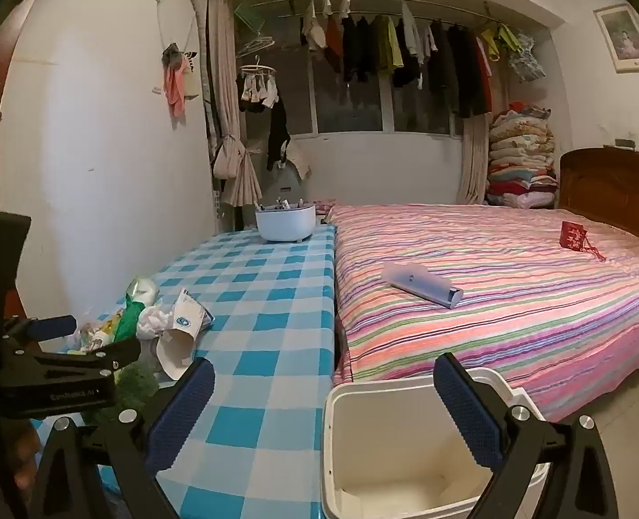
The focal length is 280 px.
Query: Does the point at 359,495 appear deeper in the image than the point at 346,173? Reply YES or NO.
Result: NO
Query: Farther one, the point at 400,89 or the point at 185,148?
Result: The more distant is the point at 400,89.
Query: Which one is less deep in the scene, the point at 206,480 or the point at 534,135?
Result: Closer: the point at 206,480
Query: How far away from the viewer does the point at 150,295 sit? No need to be exact.
Result: I'd estimate 1 foot.
Query: The point at 359,495 to the point at 400,89, how far? No need to be exact.
Result: Roughly 11 feet in a straight line.
Query: What's the straight distance from the point at 206,480 over to the point at 185,148? No need to be exact.
Result: It comes to 5 feet.
